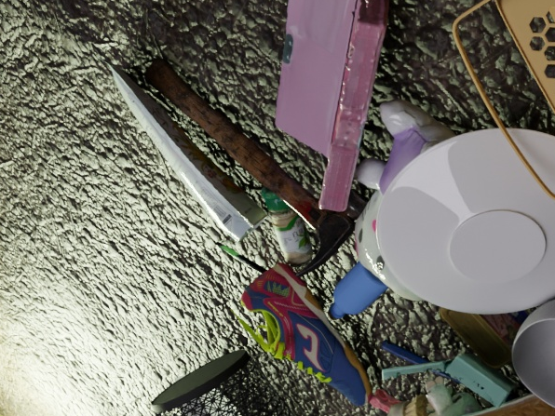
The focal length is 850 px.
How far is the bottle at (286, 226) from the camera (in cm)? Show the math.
Edge pixels: (264, 187), (296, 265)
True span parallel to the image plane: about 10.5 cm
Apparent span = sqrt((296 - 264)^2 + (265 - 187)^2) = 84 px
Depth = focal length * true span / apparent span = 850 * 10.5 / 84 = 106.2 cm
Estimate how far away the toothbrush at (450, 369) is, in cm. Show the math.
Edge pixels: (384, 349), (510, 381)
True span parallel to the image plane: about 16.3 cm
Apparent span = sqrt((510 - 384)^2 + (381 - 349)^2) = 130 px
Depth = focal length * true span / apparent span = 850 * 16.3 / 130 = 106.6 cm
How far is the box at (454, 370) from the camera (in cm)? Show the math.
Edge pixels: (382, 370), (508, 399)
True span parallel to the image plane: about 14.3 cm
Apparent span = sqrt((508 - 382)^2 + (399 - 370)^2) = 129 px
Depth = focal length * true span / apparent span = 850 * 14.3 / 129 = 94.2 cm
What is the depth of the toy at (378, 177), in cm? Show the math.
Edge pixels: (414, 106), (380, 281)
True span parallel to the image plane: about 18.7 cm
Apparent span = sqrt((414 - 380)^2 + (281 - 106)^2) = 178 px
Depth = focal length * true span / apparent span = 850 * 18.7 / 178 = 89.3 cm
